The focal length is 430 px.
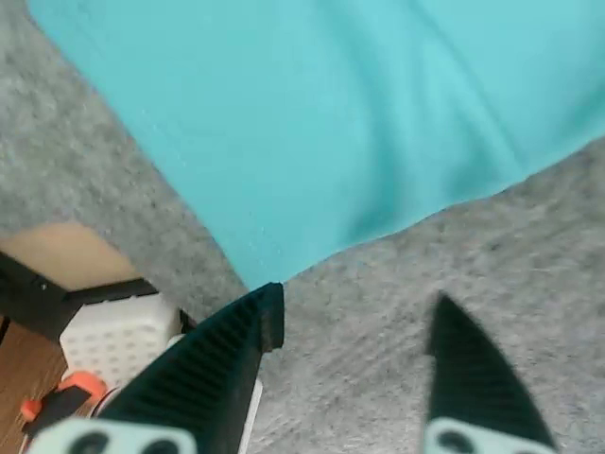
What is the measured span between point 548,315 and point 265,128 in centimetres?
12.1

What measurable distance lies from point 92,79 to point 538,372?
195 mm

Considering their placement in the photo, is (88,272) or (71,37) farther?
(88,272)

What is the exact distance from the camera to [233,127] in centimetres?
13.0

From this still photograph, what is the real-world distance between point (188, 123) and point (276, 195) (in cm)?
3.6

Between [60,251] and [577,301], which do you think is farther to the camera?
[60,251]

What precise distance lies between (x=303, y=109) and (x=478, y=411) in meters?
0.088

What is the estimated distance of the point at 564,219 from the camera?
0.131 meters

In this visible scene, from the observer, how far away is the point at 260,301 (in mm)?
123

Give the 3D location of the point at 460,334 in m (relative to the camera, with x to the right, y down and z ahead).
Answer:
(0.036, 0.026, 0.103)

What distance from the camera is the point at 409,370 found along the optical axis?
0.189 meters

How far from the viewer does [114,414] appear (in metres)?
0.079

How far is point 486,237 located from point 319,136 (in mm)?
64

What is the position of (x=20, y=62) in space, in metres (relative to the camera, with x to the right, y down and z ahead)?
(-0.088, -0.050, 0.128)

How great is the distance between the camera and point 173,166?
143 mm

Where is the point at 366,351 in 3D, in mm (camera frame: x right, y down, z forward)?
(24, 54, 187)

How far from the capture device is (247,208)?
0.489 ft

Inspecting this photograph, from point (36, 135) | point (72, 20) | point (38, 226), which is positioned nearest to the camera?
point (72, 20)

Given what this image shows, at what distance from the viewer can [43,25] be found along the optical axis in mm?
120

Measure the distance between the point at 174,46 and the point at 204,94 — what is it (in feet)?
0.047

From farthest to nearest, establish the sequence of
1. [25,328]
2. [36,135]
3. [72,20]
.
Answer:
1. [25,328]
2. [36,135]
3. [72,20]

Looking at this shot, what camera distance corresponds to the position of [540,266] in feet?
0.470

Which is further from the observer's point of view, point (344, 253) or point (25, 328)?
point (25, 328)
